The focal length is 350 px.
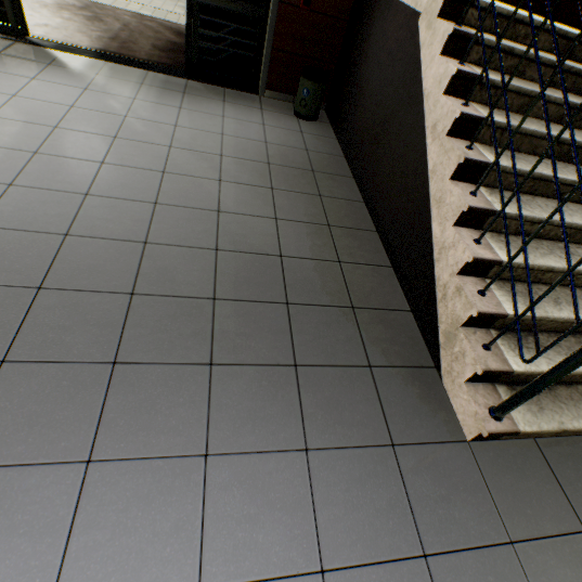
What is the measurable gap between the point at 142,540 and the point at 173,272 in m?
1.54

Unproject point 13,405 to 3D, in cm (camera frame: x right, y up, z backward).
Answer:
(-128, -53, -165)

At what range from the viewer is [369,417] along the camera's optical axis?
1.98 m

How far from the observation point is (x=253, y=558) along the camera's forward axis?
4.69ft

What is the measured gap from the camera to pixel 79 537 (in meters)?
1.37

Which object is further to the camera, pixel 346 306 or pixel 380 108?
pixel 380 108

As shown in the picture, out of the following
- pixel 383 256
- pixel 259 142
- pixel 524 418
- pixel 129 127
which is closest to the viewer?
pixel 524 418

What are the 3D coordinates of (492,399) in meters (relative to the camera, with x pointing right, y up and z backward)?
(1.22, -0.65, -2.04)

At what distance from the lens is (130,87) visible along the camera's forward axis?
14.2 feet

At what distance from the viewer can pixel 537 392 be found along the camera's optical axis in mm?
1722

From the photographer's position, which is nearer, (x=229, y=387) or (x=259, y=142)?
(x=229, y=387)

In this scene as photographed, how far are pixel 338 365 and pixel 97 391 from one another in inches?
52.8

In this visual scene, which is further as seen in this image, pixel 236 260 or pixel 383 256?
pixel 383 256

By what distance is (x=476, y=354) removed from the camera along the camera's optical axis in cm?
202

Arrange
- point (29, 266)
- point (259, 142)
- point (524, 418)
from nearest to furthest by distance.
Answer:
point (524, 418), point (29, 266), point (259, 142)

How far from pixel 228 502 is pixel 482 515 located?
1.30 metres

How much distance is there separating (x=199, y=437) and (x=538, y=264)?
2.30 m

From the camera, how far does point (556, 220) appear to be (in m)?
2.32

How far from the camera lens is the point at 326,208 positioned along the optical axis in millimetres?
3433

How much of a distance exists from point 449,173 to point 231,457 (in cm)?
223

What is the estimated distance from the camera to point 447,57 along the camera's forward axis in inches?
102

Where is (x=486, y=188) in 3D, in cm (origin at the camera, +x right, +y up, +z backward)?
(139, 73, -242)

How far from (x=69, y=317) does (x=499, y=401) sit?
8.42ft
